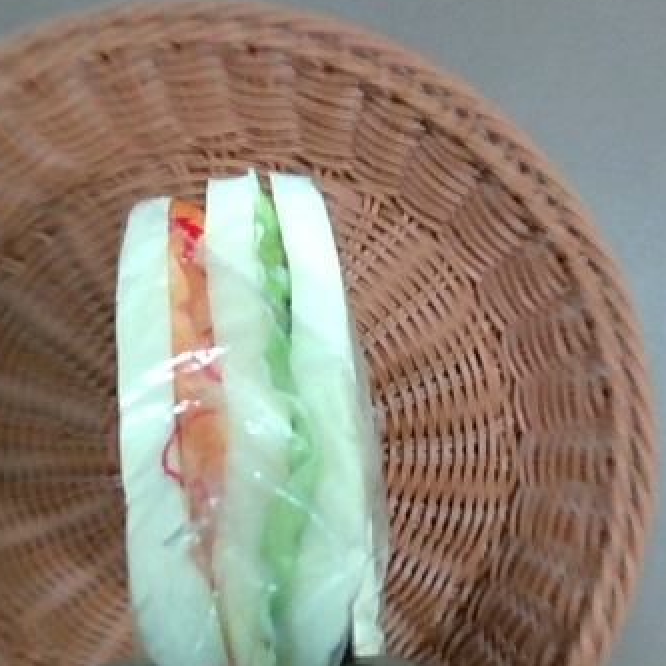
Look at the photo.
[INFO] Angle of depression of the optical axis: 86 deg
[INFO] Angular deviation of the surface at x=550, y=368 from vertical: 31 deg
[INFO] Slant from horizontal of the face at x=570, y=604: 63 deg
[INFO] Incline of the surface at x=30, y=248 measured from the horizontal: 2 deg
